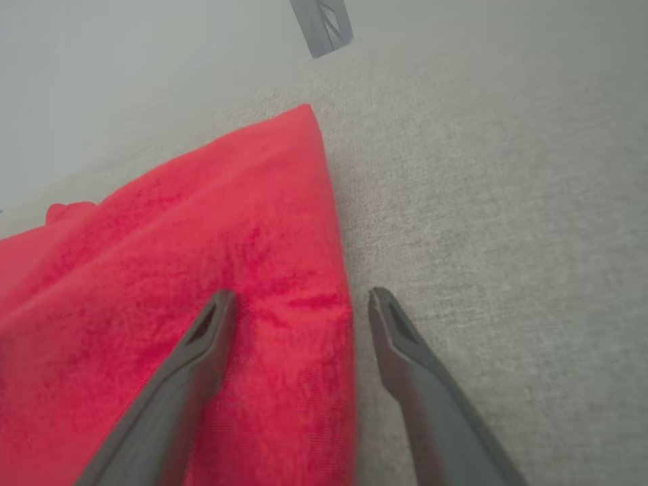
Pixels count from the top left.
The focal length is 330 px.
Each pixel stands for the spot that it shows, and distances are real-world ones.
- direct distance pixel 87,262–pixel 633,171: 7.3 inches.
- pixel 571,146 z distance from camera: 4.4 inches.
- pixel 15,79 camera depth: 22.5 inches.
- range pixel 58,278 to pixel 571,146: 7.4 inches.
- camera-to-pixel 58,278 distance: 4.8 inches.
